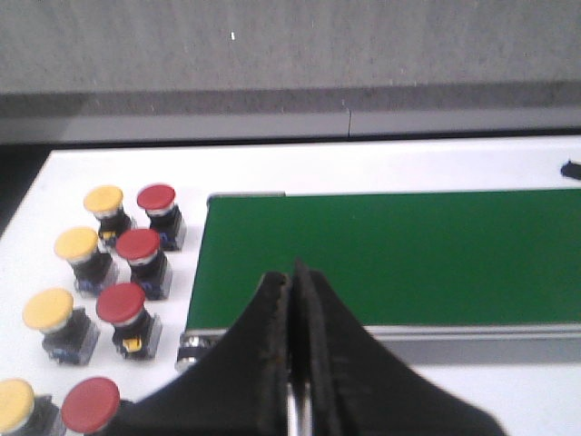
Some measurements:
Figure out whether the yellow button at x=77, y=242 lies left or right of the hand. Reply in plain English.
I'm going with left.
After a 0.1 m push forward along its pointing axis, is the end effector still shy of the yellow button at x=77, y=242? Reply YES or NO.
YES
